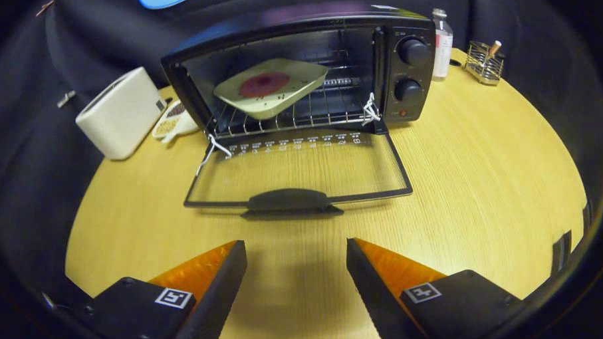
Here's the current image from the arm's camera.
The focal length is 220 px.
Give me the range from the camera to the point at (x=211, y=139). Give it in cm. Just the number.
27.8
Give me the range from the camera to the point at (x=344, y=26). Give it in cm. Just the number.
16.8
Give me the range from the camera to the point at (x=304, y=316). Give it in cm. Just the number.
17.6
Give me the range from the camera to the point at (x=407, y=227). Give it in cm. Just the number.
21.7
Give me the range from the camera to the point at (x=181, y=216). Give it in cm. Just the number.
27.7
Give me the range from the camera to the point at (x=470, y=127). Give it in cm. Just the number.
28.0
